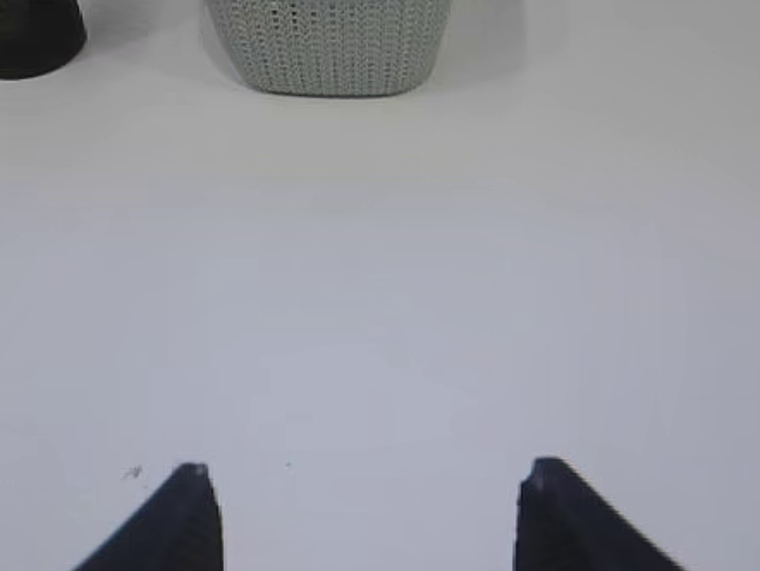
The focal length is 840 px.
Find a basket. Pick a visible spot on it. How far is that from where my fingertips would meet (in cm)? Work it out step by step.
Where the fingertips would meet: at (363, 485), depth ≈ 12.1 cm
Basket: at (329, 6), depth ≈ 45.5 cm
Ahead = object depth - fingertip depth = 45.5 - 12.1 = 33.4 cm
Right of the fingertips ≈ -2.1 cm
Down from the fingertips ≈ -18.8 cm
Straight-line distance = √(ahead² + right² + down²) = √(33.4² + (-2.1)² + (-18.8)²) = 38.4 cm
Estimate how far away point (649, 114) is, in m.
0.507
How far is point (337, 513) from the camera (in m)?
0.351
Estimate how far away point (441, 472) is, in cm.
36.2
